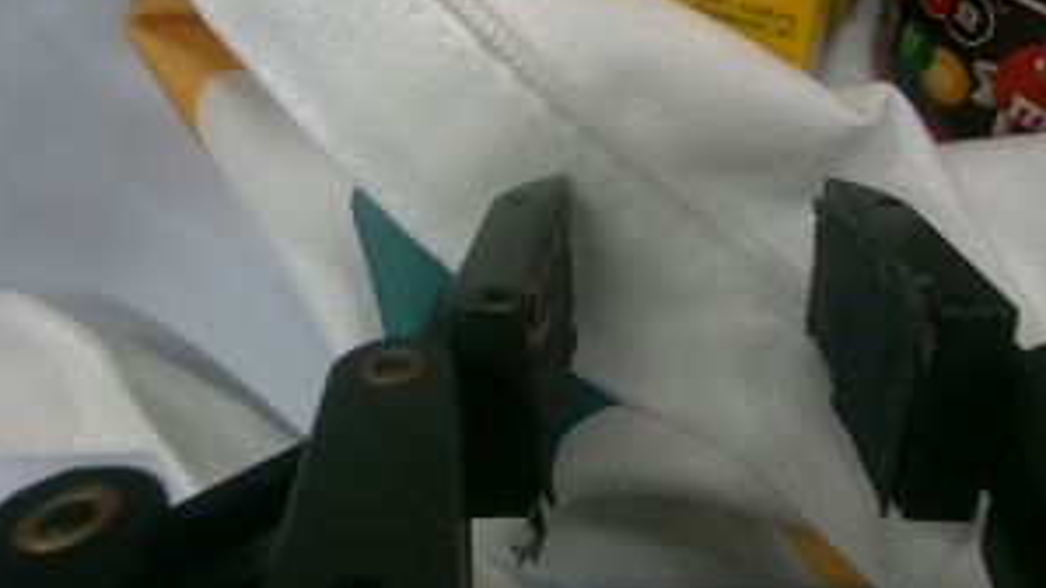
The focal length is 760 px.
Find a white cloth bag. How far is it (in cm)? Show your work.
Pixel: (474, 64)
Opposite edges: (605, 585), (747, 43)
Size in the image = sqrt((747 - 605)**2 + (585 - 43)**2) = 560 px
Physical size ~ 7.2 cm
Depth = focal length * physical size / size in the image = 760 * 7.2 / 560 = 9.8 cm
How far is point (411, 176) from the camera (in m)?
0.105
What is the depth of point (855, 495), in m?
0.092
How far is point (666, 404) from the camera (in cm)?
10.1
